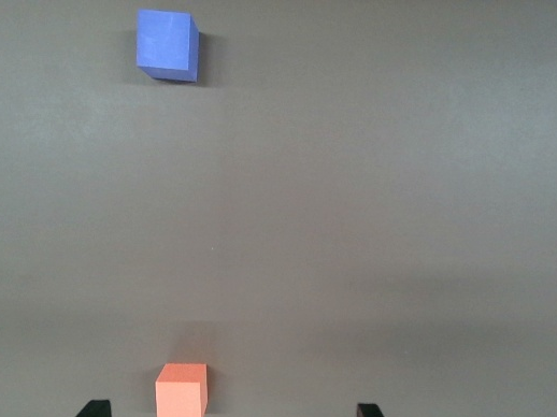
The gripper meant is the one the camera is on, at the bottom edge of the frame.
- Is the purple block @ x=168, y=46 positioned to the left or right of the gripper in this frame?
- Left.
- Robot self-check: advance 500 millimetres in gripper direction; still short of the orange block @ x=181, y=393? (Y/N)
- N.
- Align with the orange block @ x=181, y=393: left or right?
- Left.
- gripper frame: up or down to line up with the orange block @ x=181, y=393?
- Down.
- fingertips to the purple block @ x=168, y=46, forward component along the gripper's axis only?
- About 33.7 centimetres.
